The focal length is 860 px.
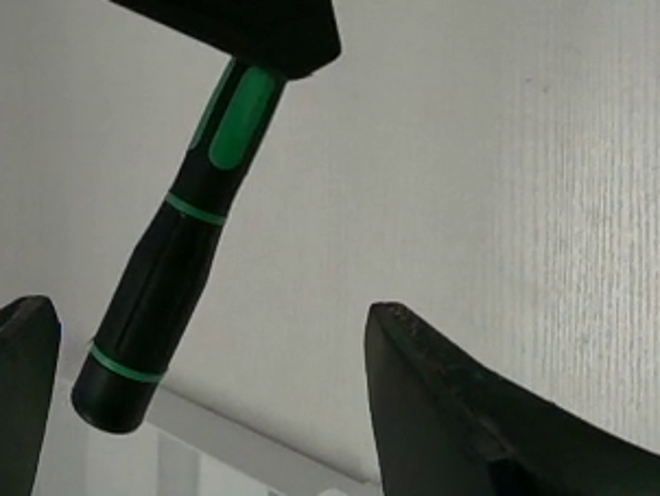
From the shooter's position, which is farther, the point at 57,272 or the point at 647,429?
the point at 57,272

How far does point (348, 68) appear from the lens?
0.390m

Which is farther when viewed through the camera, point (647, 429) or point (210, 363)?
point (210, 363)

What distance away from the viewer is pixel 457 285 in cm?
37.8

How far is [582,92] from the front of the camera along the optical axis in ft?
1.089

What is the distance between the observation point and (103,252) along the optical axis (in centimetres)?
51.9

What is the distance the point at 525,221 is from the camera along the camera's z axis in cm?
35.4

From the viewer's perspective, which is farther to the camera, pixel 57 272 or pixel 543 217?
pixel 57 272

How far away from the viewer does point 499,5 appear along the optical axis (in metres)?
0.344

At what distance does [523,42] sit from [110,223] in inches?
10.87

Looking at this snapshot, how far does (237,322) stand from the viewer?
1.512 ft

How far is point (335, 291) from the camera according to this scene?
16.46 inches

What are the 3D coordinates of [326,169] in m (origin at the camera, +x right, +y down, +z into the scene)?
(-0.002, -0.038, 0.408)

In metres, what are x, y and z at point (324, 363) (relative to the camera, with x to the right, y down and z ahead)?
(-0.004, 0.057, 0.430)

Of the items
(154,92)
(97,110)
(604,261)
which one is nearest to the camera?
(604,261)

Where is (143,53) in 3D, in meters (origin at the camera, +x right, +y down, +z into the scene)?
(-0.105, -0.109, 0.469)

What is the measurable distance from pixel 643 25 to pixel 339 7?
0.133m

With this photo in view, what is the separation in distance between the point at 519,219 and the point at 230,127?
21.7 centimetres

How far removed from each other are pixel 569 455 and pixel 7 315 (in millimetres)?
87

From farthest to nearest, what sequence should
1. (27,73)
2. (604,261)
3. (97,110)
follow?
1. (27,73)
2. (97,110)
3. (604,261)

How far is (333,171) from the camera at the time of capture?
0.406 metres

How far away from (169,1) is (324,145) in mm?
274

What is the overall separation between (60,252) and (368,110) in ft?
0.844
